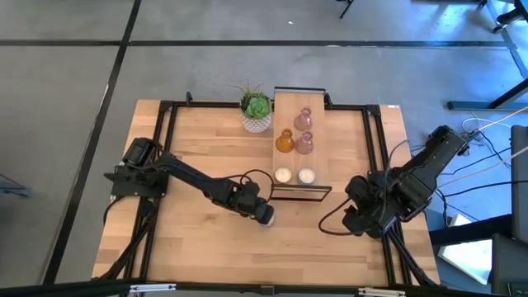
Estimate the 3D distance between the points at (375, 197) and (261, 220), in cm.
36.6
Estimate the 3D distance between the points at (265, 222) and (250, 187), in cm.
12.6
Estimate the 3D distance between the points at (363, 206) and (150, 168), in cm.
56.7
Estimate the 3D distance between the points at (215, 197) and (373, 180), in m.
0.445
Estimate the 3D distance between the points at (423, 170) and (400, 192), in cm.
7.5
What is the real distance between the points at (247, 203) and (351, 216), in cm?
28.4
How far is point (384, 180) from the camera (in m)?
0.746
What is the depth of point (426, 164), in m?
0.589
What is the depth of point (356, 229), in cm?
68.0
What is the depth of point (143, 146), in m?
0.688
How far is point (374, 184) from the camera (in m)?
0.740
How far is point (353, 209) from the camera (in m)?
0.726
